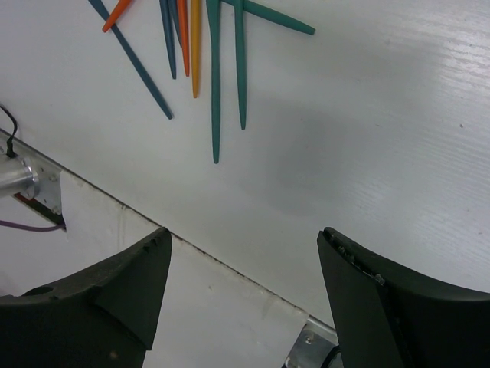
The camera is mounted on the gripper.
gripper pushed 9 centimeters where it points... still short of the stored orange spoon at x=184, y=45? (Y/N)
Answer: Y
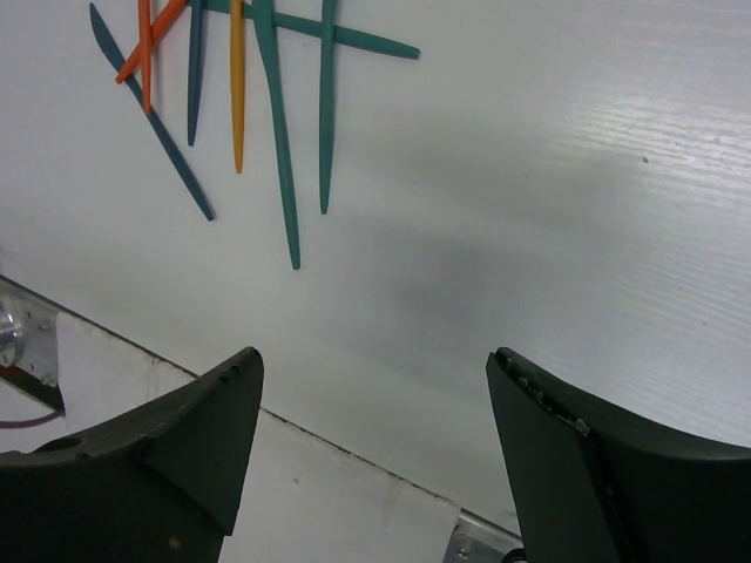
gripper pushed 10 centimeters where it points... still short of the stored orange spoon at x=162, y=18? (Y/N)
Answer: Y
